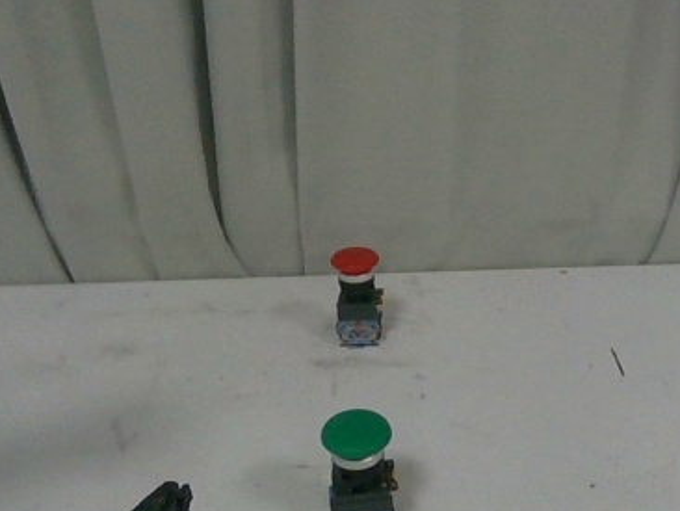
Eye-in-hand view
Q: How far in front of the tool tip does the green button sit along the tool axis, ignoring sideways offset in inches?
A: Approx. 9.2 inches.
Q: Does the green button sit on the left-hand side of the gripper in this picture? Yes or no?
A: Yes.
